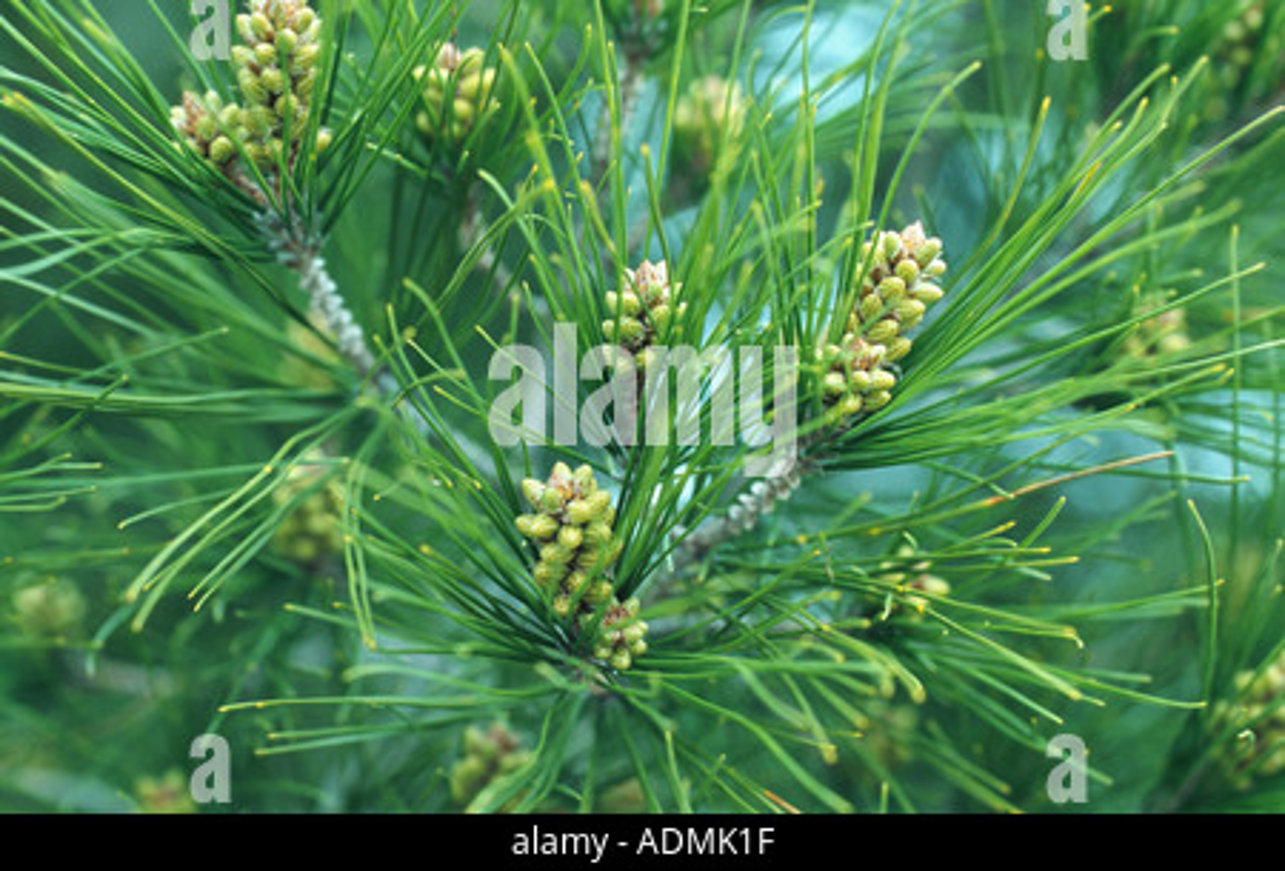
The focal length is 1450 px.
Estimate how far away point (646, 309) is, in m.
0.246
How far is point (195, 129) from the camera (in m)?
0.264
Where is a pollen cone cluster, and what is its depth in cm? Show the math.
Position in the image: (583, 561)
Endpoints: (555, 466), (623, 669)
Size in pixels = sqrt((623 - 555)^2 + (669 - 466)^2) = 214 px
Physical size ≈ 3.7 cm
Distance = focal length * physical size / size in pixels = 1450 * 3.7 / 214 = 25.1 cm
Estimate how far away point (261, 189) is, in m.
0.266
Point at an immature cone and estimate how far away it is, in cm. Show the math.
Position in the image: (880, 324)
Endpoints: (835, 424), (920, 227)
Size in pixels = sqrt((920 - 835)^2 + (424 - 227)^2) = 215 px
Physical size ≈ 3.7 cm
Distance = focal length * physical size / size in pixels = 1450 * 3.7 / 215 = 25.0 cm
